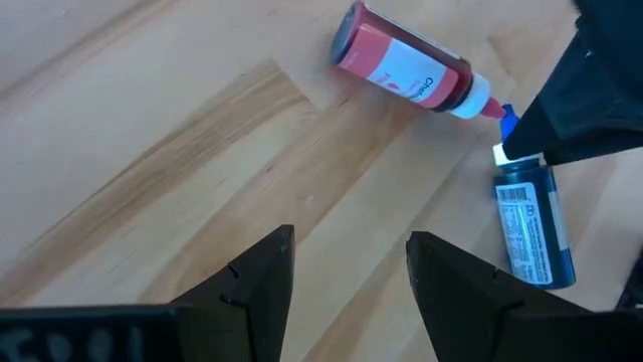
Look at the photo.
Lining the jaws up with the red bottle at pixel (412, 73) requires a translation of four centimetres to the right and five centimetres up.
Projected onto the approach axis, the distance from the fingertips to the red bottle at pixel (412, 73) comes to nine centimetres.
